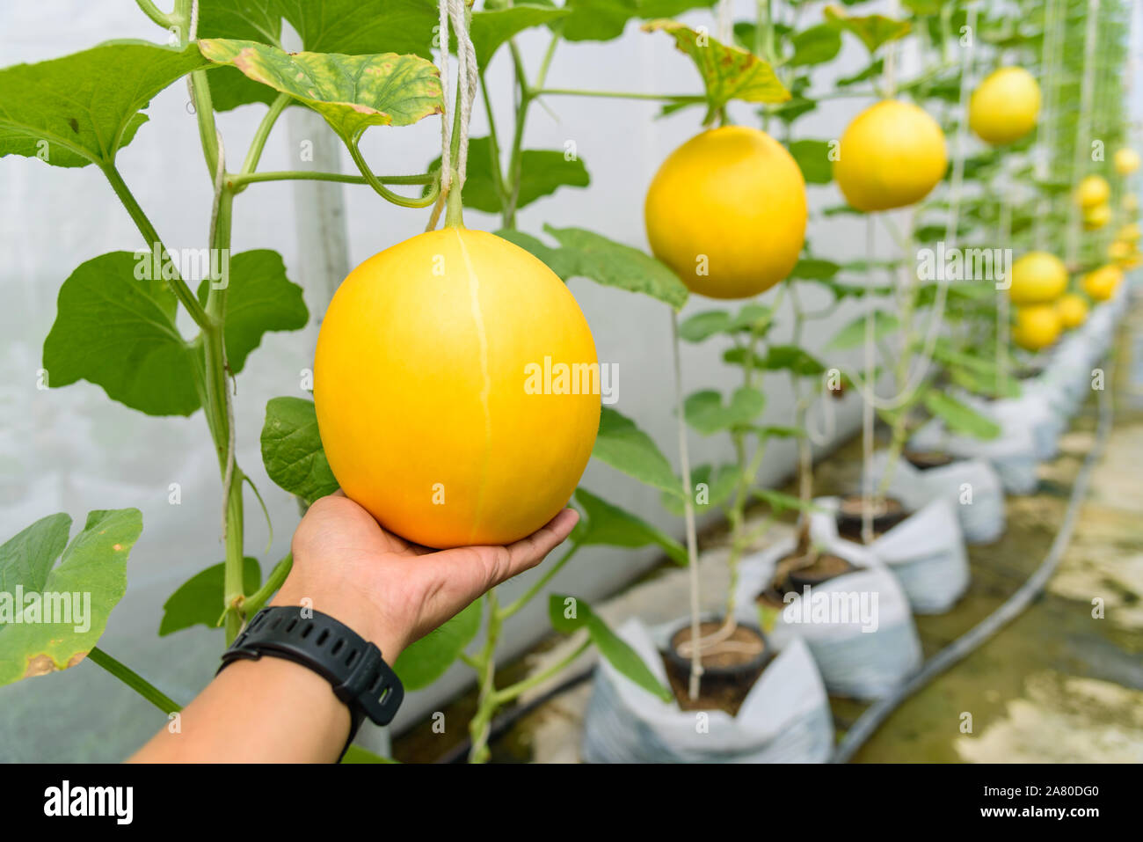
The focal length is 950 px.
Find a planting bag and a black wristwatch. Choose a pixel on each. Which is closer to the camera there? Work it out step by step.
Planting bag: pixel (724, 735), depth: about 107.9 cm
Black wristwatch: pixel (323, 658), depth: about 43.2 cm
Depths: 43.2 < 107.9
Closer to the camera: black wristwatch
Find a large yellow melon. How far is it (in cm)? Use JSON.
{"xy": [457, 391], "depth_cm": 42.0}
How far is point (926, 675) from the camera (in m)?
1.539
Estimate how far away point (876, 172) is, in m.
0.869
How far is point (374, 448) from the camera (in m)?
0.436
